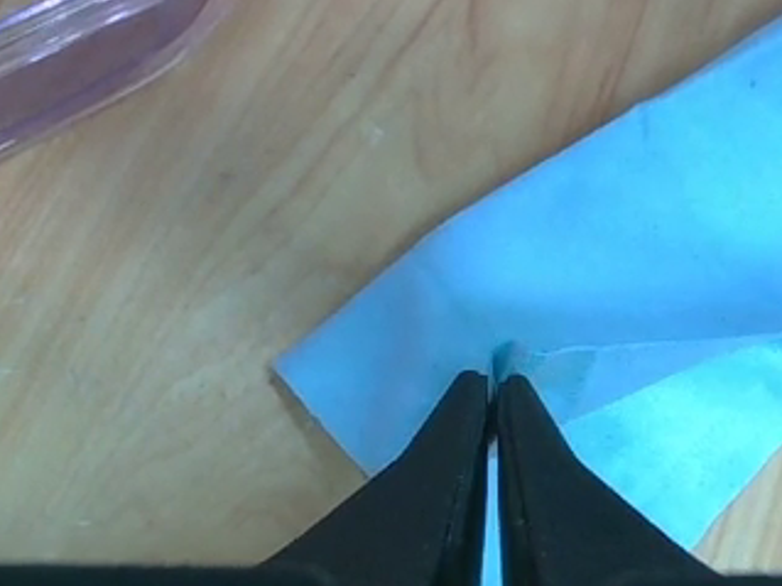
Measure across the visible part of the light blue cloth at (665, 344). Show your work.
Real size ≈ 7.0 cm
Endpoints: (551, 160), (749, 481)
Apparent size = √((749 - 551)² + (481 - 160)²) = 377 px
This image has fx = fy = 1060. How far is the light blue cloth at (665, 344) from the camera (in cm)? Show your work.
Distance from the camera = focal length × real size / apparent size = 1060 × 7.0 / 377 = 19.7 cm
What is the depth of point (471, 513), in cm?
9.5
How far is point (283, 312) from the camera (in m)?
0.178
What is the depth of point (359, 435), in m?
0.176
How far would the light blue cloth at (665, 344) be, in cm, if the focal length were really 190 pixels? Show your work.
Distance from the camera = focal length × real size / apparent size = 190 × 7.0 / 377 = 3.5 cm
